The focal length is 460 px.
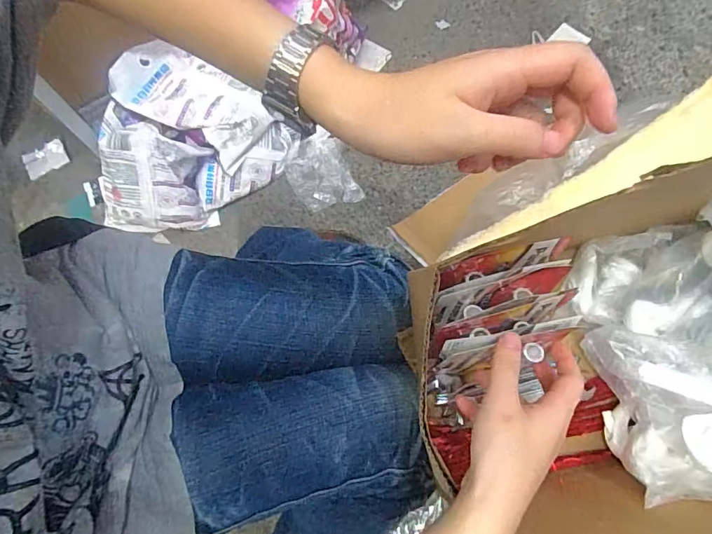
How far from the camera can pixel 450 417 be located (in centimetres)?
40.1

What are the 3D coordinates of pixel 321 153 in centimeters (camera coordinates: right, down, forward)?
(-7.5, -24.5, 98.6)

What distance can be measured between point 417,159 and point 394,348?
0.899ft

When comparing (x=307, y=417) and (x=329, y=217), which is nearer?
(x=307, y=417)

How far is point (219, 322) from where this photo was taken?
45.9cm

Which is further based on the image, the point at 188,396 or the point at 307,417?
the point at 188,396

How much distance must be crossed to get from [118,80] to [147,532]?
758 millimetres

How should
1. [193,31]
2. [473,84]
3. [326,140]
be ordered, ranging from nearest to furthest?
[473,84], [193,31], [326,140]

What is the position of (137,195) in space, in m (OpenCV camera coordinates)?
(-0.418, -0.136, 0.877)

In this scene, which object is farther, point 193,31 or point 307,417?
point 307,417

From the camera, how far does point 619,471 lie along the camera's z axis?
1.281 feet

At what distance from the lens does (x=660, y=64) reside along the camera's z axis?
104.9 cm

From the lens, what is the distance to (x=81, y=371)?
15.42 inches

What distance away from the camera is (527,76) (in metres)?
0.215

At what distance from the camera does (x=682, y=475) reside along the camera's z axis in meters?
0.329

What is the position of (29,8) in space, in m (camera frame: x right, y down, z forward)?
(-0.182, -0.144, 0.255)

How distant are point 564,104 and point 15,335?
344 mm

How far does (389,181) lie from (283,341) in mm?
580

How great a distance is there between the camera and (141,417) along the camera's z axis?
440mm

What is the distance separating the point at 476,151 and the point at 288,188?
0.773 metres

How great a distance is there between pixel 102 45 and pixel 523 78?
1.130m

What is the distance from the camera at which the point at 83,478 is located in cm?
39.7

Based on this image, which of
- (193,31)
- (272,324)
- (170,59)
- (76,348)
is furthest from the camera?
(170,59)
